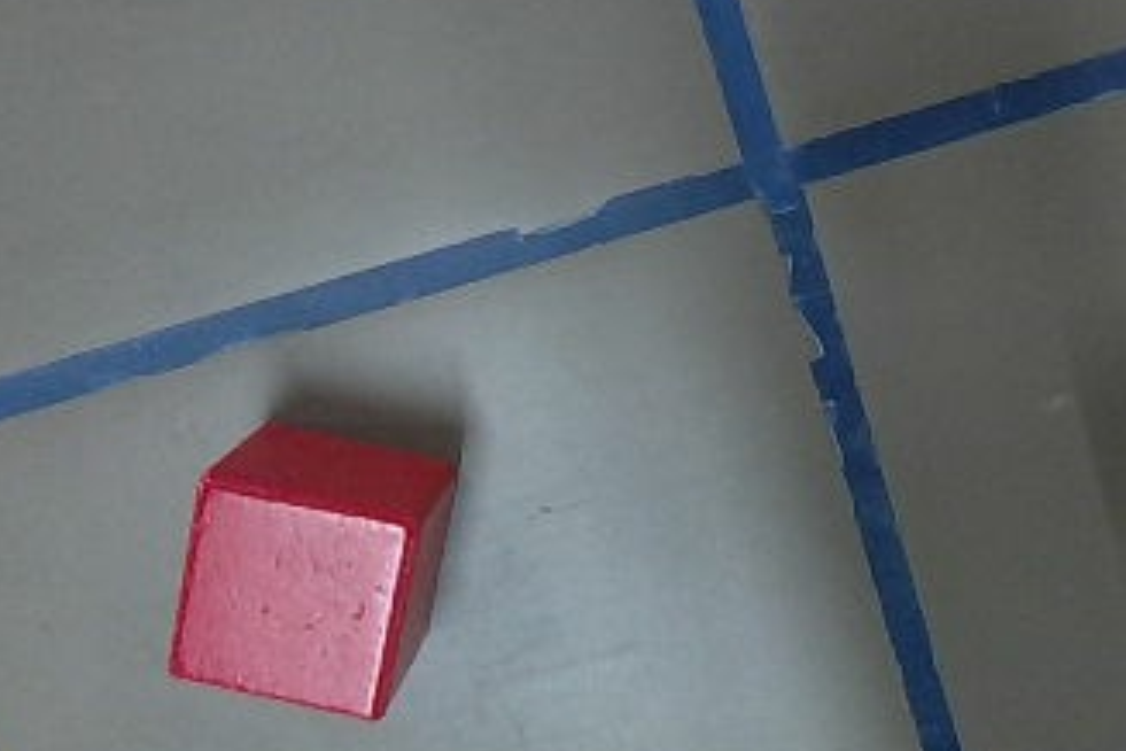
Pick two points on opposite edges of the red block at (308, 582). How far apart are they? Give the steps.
True span ≈ 6.3 cm
Edge pixels: (285, 698), (337, 438)
Span in pixels = sqrt((337 - 285)^2 + (698 - 438)^2) = 265 px
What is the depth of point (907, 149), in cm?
38.0
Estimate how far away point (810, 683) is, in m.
0.41
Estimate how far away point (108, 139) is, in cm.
37.8
